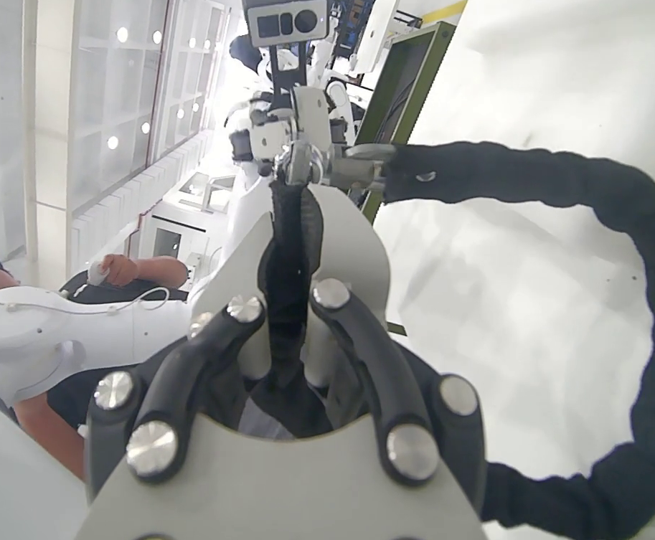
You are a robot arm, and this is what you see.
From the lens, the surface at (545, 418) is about 238 millimeters away.
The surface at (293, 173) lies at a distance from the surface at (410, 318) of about 353 millimeters.
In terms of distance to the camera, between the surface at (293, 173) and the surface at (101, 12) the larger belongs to the surface at (101, 12).
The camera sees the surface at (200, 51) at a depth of 5149 millimeters.
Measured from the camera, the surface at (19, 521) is 259 millimeters away.
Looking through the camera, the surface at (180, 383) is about 71 millimeters away.
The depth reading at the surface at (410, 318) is 437 millimeters.
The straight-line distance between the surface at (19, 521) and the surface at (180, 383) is 341 millimeters.
